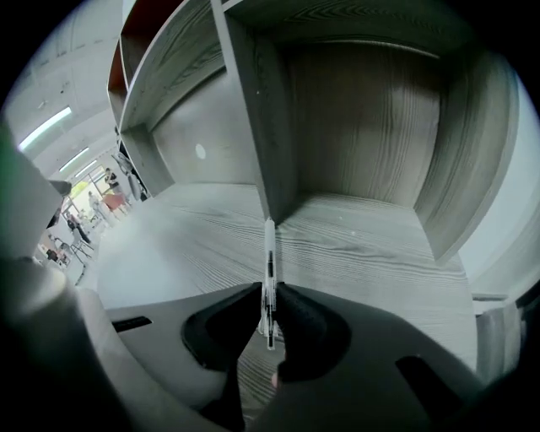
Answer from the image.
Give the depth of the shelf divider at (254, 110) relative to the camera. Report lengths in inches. Around 4.0 inches.
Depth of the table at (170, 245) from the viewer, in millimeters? Somewhere near 210 millimeters.
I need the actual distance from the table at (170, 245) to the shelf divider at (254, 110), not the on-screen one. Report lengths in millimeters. approx 264 millimeters
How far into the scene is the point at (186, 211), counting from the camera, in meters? Approximately 0.296 meters.
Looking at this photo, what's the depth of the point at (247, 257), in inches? It's about 6.5 inches away.
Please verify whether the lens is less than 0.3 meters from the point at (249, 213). Yes.
